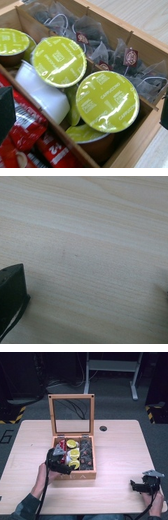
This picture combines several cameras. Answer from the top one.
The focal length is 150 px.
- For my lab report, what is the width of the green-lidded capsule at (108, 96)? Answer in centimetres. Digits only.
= 5.3
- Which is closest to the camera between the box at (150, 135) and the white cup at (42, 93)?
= box
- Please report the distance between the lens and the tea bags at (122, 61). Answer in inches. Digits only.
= 7.4
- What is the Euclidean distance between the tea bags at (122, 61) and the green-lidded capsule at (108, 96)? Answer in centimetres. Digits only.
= 7.7
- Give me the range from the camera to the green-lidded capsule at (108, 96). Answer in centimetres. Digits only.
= 12.8
